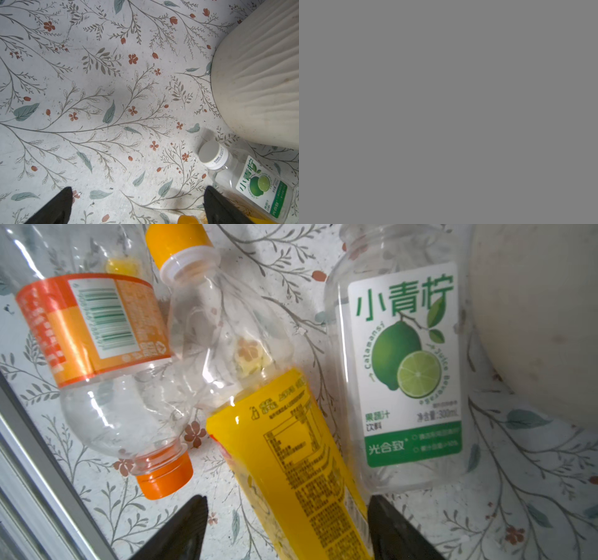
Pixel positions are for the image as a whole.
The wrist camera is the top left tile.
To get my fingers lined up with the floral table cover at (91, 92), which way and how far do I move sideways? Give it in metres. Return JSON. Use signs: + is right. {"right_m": -0.066}
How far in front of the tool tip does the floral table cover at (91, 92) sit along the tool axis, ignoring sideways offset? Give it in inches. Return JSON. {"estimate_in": 5.3}
